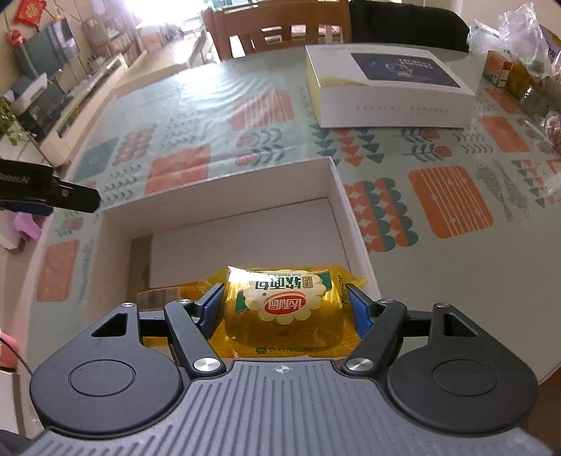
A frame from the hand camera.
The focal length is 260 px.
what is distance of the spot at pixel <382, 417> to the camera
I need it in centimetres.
3.8 centimetres
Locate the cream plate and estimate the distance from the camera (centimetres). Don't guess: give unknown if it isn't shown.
unknown
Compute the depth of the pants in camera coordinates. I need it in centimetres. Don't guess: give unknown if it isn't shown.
unknown
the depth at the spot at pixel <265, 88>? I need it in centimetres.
44.3 centimetres
